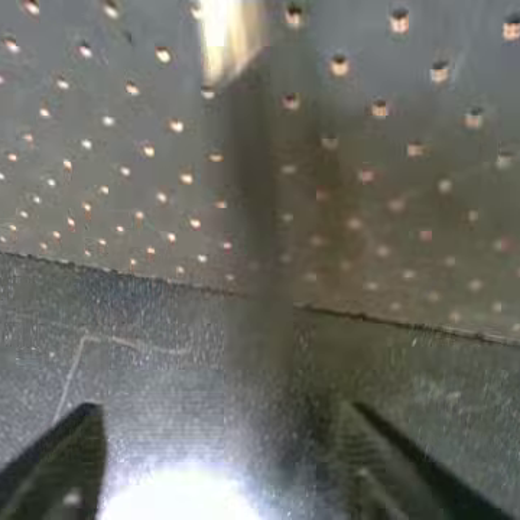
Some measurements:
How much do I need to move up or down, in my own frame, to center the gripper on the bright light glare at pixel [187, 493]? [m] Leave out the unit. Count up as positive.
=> -0.124
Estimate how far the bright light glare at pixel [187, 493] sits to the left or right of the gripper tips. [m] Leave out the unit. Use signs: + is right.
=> -0.017
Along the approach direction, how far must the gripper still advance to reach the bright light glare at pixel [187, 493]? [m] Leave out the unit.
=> 0.069
